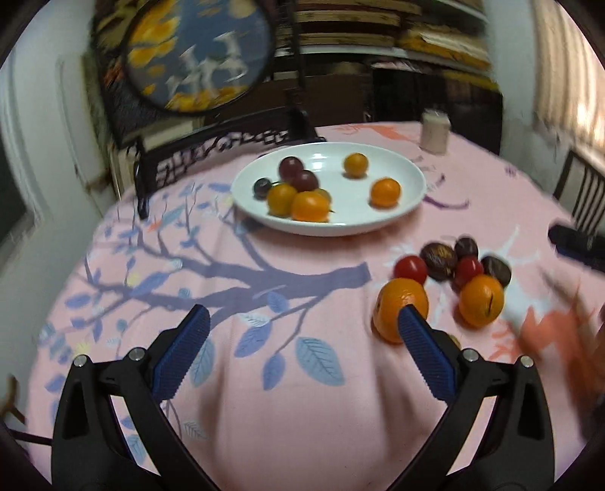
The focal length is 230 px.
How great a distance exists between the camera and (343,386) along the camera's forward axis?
0.428 feet

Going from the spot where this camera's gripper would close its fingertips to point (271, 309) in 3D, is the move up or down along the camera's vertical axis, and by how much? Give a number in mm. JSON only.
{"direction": "down", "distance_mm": 22}

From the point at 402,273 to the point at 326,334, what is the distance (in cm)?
7.7

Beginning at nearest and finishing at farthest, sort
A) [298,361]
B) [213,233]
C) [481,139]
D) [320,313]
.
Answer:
1. [298,361]
2. [320,313]
3. [213,233]
4. [481,139]

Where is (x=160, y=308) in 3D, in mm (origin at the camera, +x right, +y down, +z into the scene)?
(-138, 67, 190)

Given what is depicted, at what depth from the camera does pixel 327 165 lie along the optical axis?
37.1cm

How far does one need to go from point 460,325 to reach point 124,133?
0.552m

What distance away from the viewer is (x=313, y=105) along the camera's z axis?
3.388 feet

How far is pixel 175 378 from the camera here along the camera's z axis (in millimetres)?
67

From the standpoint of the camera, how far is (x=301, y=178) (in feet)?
0.890

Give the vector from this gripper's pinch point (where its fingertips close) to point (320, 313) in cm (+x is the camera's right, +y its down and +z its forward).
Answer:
(1.5, 2.4, 4.7)

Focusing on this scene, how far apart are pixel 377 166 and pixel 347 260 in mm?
201

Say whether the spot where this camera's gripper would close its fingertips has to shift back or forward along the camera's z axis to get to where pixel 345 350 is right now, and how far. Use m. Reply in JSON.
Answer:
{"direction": "forward", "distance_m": 0.021}

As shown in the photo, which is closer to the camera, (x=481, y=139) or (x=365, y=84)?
(x=365, y=84)

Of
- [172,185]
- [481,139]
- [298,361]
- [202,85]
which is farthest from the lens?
[481,139]

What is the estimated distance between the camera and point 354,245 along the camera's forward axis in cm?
23.2

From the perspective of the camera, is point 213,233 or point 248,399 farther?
point 213,233

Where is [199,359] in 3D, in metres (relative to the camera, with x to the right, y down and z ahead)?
(-0.080, 0.093, 0.150)

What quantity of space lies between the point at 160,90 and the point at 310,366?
455 millimetres

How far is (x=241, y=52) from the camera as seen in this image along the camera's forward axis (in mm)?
327

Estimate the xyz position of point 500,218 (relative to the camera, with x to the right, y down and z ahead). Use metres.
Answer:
(0.277, -0.029, 0.238)

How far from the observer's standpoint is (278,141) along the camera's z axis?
481mm

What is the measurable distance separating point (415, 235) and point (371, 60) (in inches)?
49.57

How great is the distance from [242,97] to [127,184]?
1115 millimetres

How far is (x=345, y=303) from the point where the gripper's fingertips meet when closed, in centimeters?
6.5

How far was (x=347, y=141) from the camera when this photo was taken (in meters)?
0.488
